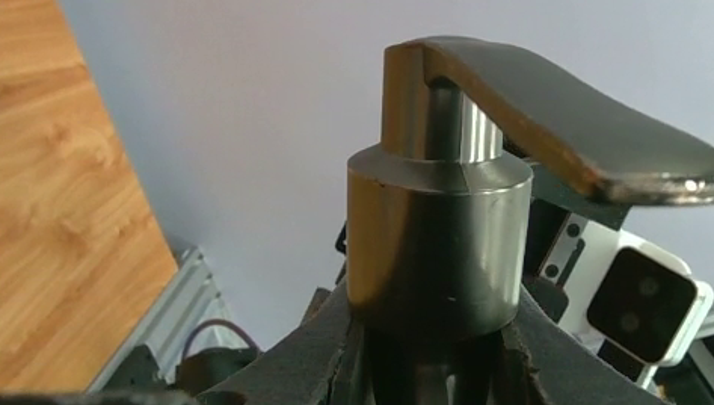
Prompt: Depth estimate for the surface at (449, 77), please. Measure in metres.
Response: 0.092 metres

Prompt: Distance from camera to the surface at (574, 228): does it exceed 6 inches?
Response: yes

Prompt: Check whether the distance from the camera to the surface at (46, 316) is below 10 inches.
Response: no

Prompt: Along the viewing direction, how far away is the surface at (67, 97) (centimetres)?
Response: 69.6 centimetres

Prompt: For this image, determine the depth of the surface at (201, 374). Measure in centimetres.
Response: 56.5 centimetres

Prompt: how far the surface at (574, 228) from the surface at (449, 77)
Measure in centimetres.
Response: 18.6 centimetres

